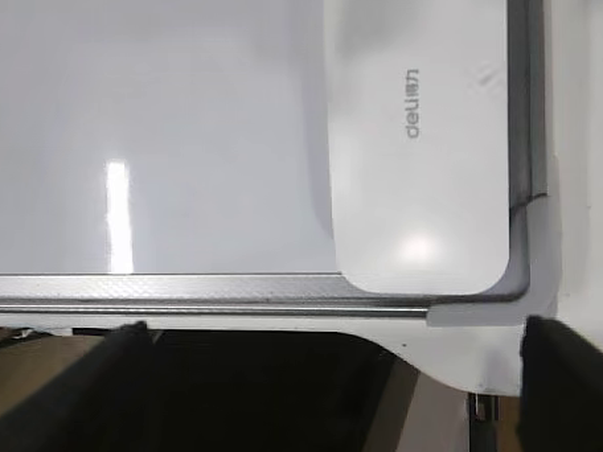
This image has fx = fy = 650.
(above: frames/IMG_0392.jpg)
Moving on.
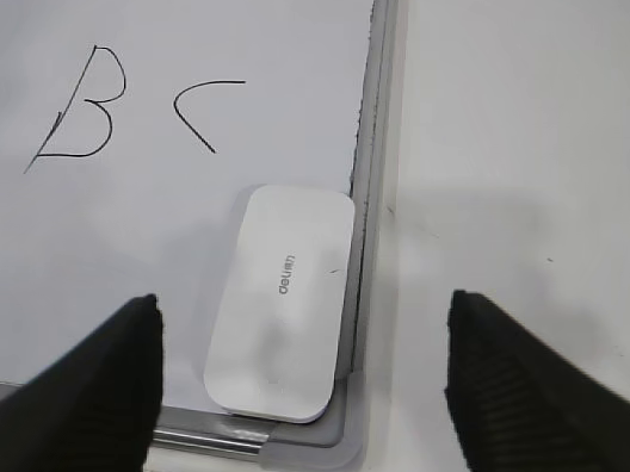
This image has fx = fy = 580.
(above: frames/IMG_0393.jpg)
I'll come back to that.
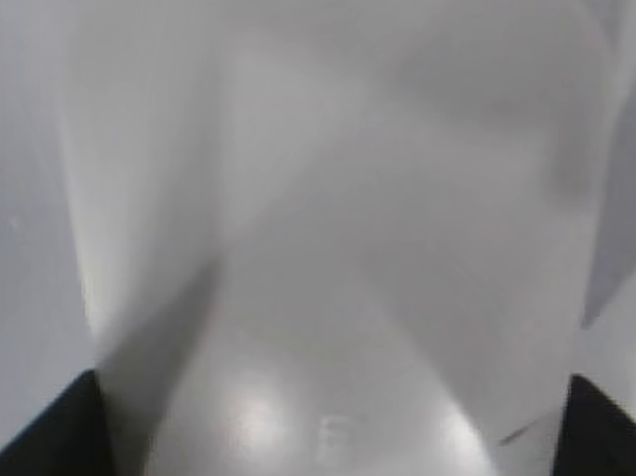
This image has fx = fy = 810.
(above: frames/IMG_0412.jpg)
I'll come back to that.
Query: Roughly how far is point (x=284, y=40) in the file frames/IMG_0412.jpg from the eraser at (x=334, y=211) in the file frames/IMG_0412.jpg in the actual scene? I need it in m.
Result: 0.020 m
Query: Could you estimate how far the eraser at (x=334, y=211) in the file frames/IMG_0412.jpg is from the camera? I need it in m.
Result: 0.094 m
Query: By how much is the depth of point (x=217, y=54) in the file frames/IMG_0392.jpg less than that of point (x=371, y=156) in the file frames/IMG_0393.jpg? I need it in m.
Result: 0.124 m
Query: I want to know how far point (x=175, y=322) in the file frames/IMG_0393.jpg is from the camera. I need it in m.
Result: 0.326 m
